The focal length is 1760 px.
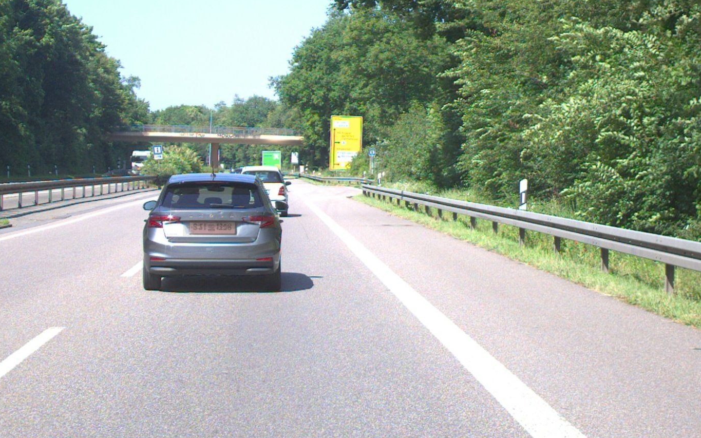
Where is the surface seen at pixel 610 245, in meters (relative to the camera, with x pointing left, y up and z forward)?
(-4.09, -0.41, 27.85)

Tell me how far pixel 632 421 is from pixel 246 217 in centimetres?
1000

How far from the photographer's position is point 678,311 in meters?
18.6

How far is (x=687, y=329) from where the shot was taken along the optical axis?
16683mm

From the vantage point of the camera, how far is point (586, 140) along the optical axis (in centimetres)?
3002

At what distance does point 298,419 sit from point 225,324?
246 inches

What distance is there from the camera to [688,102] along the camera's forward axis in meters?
25.9

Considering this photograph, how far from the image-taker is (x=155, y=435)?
32.6 feet

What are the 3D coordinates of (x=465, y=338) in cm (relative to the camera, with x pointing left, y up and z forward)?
(-101, -105, 1566)

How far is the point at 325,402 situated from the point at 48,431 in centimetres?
203

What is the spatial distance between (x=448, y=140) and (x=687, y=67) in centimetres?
4285

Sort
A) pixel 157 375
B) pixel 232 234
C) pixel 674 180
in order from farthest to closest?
pixel 674 180
pixel 232 234
pixel 157 375

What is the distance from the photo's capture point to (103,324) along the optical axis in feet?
55.2

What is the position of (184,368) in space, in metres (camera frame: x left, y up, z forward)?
(1.26, -1.13, 13.29)

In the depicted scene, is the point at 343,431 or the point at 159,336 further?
the point at 159,336

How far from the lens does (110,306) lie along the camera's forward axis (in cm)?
1901

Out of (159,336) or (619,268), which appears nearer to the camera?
(159,336)

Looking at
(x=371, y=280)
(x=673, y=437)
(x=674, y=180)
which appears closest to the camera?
(x=673, y=437)

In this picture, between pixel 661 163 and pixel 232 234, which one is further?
pixel 661 163

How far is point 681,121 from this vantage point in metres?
26.9

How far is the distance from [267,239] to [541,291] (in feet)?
11.6

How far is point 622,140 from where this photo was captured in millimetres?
29789

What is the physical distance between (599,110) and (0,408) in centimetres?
1805
